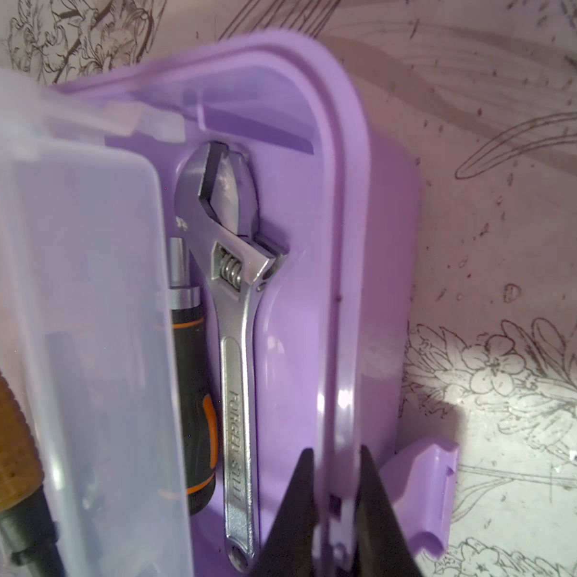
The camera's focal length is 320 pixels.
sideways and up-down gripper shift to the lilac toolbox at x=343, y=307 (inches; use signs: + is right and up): 0.1, 2.0
